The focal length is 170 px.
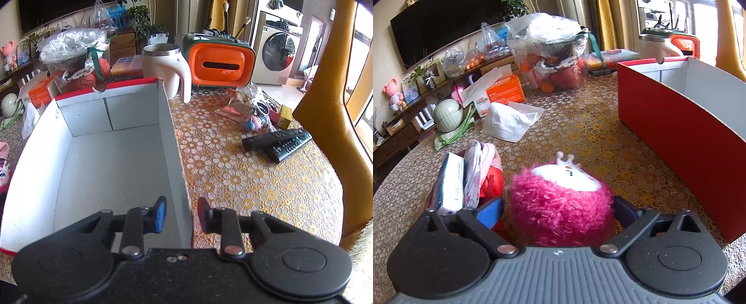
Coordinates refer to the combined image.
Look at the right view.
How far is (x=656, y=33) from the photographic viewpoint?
37.4 centimetres

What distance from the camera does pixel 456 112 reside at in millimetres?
381

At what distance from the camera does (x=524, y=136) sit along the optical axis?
326 millimetres

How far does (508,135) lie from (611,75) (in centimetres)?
36.4

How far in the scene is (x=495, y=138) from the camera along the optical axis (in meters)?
0.34

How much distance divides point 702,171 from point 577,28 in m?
0.43

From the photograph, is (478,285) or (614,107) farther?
(614,107)

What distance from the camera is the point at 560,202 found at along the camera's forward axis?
0.402 feet

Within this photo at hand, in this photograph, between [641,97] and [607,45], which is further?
[607,45]

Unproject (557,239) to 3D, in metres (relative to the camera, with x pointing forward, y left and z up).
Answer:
(0.118, 0.000, -0.061)

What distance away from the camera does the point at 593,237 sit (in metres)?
0.12

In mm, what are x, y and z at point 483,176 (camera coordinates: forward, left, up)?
(170, 77, -22)

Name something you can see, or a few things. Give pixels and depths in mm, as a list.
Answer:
- red cardboard box (676,131): 166 mm
- red bag (493,184): 169 mm
- white tissue (511,121): 352 mm
- orange tissue box (505,90): 402 mm
- fluffy pink plush toy (560,199): 125 mm

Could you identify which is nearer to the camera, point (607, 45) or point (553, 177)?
point (553, 177)

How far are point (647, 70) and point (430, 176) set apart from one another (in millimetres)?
482

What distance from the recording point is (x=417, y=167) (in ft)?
1.13

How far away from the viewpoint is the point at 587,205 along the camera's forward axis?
123 millimetres

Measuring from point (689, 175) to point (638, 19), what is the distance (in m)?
1.69
